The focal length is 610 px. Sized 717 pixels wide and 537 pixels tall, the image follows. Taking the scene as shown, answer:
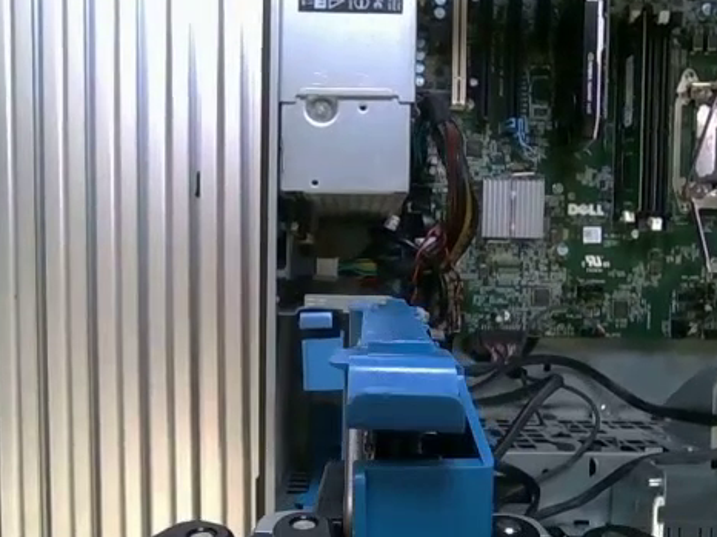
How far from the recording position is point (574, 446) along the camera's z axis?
0.373m

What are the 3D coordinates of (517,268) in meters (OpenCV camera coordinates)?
(0.113, 0.000, 0.439)

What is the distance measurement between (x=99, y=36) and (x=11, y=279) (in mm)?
191

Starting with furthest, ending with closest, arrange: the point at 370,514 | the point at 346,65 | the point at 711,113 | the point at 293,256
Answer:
the point at 711,113 > the point at 293,256 > the point at 346,65 > the point at 370,514

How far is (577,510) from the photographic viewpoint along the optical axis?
35.8 cm

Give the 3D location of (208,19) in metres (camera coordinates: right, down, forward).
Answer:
(-0.111, -0.184, 0.455)

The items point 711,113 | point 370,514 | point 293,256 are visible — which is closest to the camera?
point 370,514

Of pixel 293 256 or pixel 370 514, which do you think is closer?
pixel 370 514

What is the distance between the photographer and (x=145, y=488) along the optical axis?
44.4 centimetres

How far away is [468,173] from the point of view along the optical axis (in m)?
0.374

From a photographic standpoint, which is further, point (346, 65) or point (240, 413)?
point (240, 413)

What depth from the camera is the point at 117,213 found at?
1.473 feet

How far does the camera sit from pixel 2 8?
446 mm

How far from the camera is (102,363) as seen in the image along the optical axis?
0.445 meters

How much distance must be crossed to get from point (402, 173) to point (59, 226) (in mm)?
284

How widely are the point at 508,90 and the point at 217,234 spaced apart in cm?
23.4

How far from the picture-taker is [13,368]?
0.442 m

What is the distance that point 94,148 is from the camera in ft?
1.470

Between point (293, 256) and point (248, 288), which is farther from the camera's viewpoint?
point (248, 288)

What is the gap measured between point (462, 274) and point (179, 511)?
275 millimetres

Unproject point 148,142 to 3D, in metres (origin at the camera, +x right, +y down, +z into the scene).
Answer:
(-0.156, -0.093, 0.452)

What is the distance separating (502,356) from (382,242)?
12.0cm

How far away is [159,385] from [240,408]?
0.063 metres
